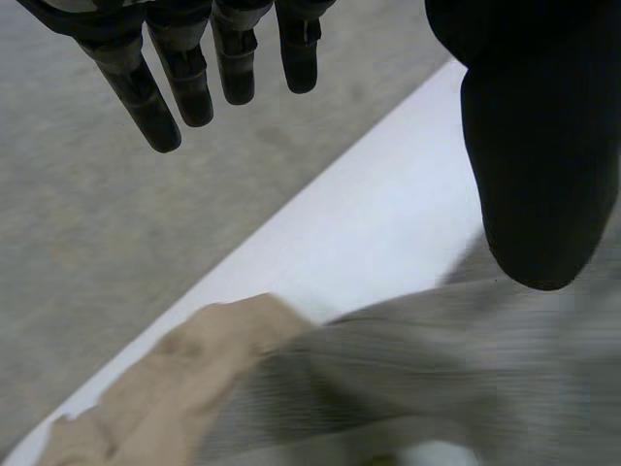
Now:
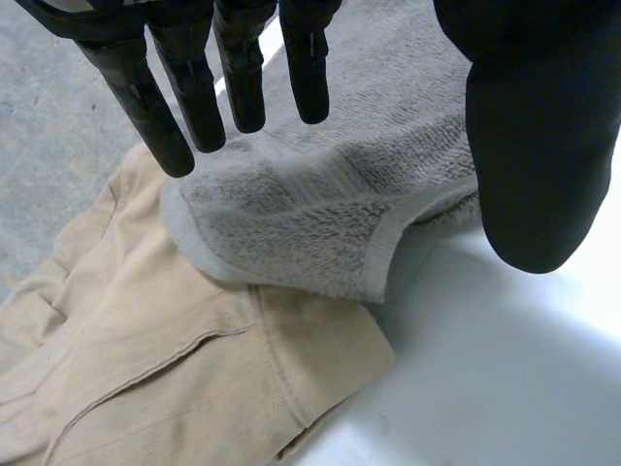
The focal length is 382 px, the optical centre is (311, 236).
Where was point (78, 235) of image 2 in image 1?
[124, 392]
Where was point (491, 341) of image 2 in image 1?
out of view
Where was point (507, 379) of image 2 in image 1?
out of view
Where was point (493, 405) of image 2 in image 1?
out of view
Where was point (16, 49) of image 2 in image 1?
[99, 183]
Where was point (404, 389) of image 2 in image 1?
out of view
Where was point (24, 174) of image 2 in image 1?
[76, 294]
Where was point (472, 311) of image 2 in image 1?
out of view
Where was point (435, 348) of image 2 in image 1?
out of view
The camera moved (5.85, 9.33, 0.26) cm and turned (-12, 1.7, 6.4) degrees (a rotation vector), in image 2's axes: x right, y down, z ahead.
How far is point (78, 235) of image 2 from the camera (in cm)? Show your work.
Same point in image 1: (124, 392)
Lens distortion: small
Corrected for the turn = (124, 392) rotated by (12, -1.7, -6.4) degrees = (136, 325)
Parallax in y = 325 - 235 = 90 px
Pixels from centre = 325 - 236 = 89 px
Depth = (focal length * move down - pixels from centre * move ahead) / parallax = (382 * 9.33 - 89 * 0.26) / 90 = (3564.06 - 23.14) / 90 = 3540.92 / 90 = 39.3 cm
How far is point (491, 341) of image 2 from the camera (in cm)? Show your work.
Same point in image 1: out of view, so can't triangulate
Depth ≈ 15.2 cm
